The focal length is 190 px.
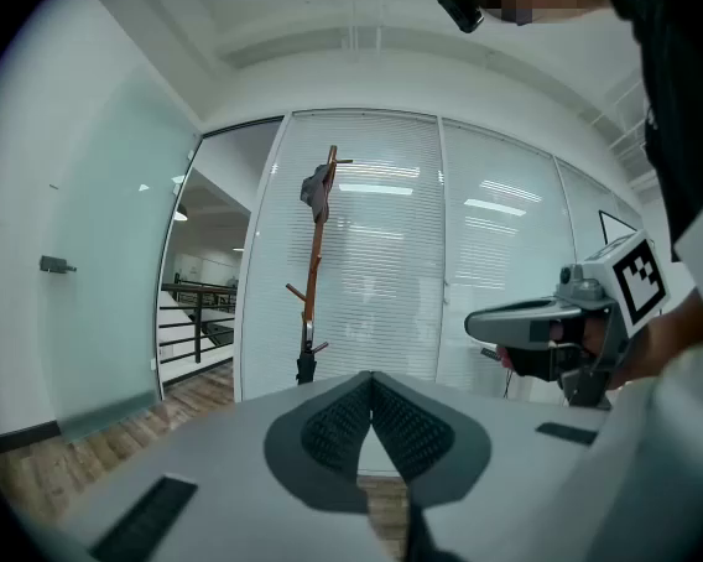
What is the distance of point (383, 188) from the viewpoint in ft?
3.114

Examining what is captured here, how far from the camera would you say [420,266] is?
88.1cm

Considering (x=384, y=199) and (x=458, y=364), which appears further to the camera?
(x=384, y=199)

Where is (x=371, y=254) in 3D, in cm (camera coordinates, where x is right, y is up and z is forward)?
(10.1, 13.3, 91.5)

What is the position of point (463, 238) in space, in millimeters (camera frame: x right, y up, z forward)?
(583, 225, 864)

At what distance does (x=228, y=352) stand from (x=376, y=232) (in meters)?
2.493

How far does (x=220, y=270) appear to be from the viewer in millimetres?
3081

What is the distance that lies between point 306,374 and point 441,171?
1.216 m

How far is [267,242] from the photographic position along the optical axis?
0.985 m

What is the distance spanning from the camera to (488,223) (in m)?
0.860

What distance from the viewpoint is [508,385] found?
727mm

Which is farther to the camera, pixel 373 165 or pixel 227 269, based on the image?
pixel 227 269

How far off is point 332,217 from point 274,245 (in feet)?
1.154

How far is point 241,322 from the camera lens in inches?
36.68

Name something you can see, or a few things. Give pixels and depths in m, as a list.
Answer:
- stand (312,279): 0.673 m
- umbrella (303,365): 0.594 m

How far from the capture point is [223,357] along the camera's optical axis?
79.34 inches

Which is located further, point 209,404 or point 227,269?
point 227,269

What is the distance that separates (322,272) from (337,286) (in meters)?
0.103
